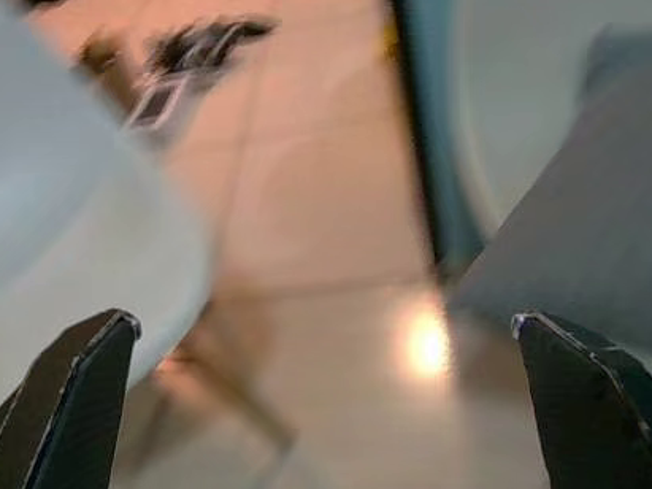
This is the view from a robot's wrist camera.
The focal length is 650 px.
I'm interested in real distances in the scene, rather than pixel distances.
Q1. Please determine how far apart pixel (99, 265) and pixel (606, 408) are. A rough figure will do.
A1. approx. 77 cm

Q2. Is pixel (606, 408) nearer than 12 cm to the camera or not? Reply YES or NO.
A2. YES

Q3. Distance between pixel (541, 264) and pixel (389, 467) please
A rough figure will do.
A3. approx. 54 cm

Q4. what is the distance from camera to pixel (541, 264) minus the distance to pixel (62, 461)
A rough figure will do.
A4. approx. 40 cm

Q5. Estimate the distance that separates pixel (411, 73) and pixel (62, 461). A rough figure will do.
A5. approx. 82 cm

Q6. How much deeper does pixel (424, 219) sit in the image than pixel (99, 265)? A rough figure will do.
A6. approx. 25 cm

